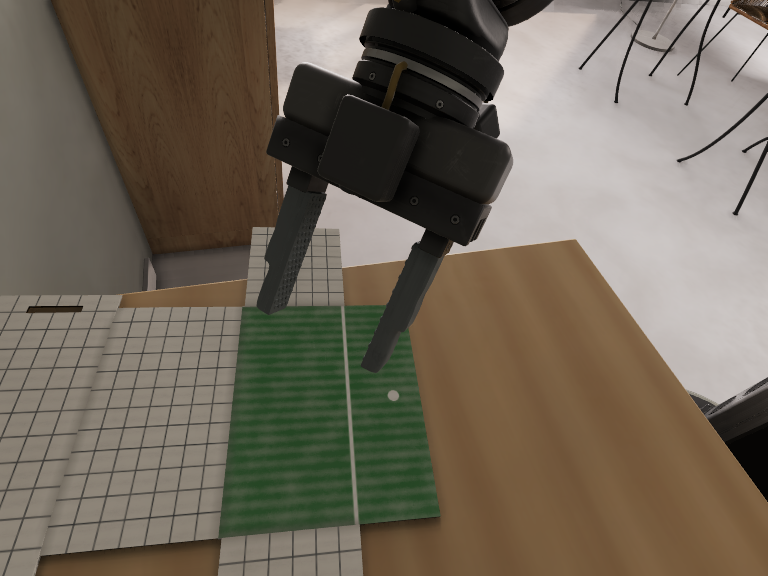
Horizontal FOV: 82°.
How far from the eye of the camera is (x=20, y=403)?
27.6 centimetres

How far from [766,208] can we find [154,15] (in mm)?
2488

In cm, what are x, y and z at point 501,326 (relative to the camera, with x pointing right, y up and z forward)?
(9.9, -3.2, 36.9)

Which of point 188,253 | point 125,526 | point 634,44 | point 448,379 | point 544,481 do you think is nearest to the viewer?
point 125,526

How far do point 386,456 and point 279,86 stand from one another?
7.028 feet

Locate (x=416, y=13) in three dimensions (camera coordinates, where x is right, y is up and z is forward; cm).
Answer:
(1.4, 11.4, 18.3)

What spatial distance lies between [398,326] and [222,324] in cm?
16.6

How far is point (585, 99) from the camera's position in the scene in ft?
8.00

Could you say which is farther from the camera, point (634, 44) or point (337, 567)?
point (634, 44)

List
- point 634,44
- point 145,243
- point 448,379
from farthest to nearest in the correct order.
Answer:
1. point 634,44
2. point 145,243
3. point 448,379

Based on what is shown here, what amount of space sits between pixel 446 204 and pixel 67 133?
2.978 feet

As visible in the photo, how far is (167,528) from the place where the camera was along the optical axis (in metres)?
0.25

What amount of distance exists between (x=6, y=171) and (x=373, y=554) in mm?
674

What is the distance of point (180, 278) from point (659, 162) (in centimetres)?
218.8

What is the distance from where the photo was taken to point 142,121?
1036 millimetres

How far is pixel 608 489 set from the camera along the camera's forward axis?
29.6 centimetres

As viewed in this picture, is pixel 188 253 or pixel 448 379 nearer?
pixel 448 379

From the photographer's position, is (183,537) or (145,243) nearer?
(183,537)

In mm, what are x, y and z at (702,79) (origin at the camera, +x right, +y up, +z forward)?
(2069, 1355, 2849)

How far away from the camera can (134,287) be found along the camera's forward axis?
1.12 meters

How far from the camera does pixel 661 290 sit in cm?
157.7

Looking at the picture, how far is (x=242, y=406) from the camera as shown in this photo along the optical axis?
11.59 inches

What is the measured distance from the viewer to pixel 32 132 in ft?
2.22
